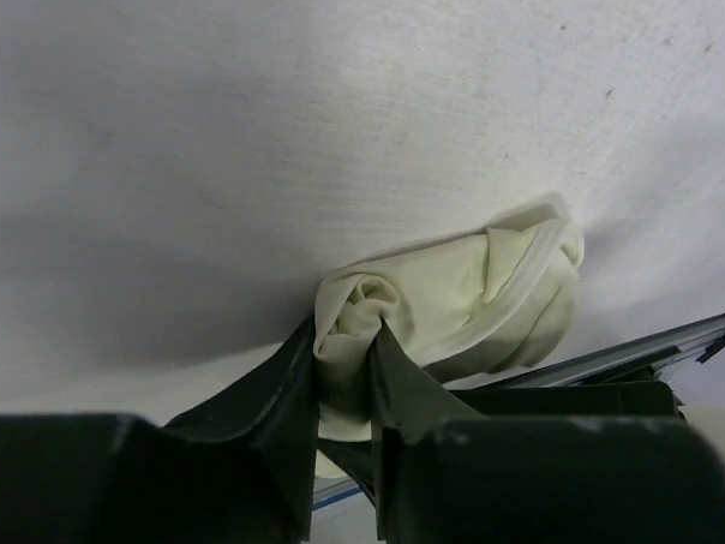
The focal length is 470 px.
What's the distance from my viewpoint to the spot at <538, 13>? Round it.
~4 inches
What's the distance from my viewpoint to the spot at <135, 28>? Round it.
~3 inches
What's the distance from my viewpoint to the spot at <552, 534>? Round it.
~1 inch
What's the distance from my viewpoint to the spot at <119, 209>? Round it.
~4 inches
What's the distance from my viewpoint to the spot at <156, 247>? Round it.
~4 inches
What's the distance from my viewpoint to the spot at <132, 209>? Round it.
~4 inches
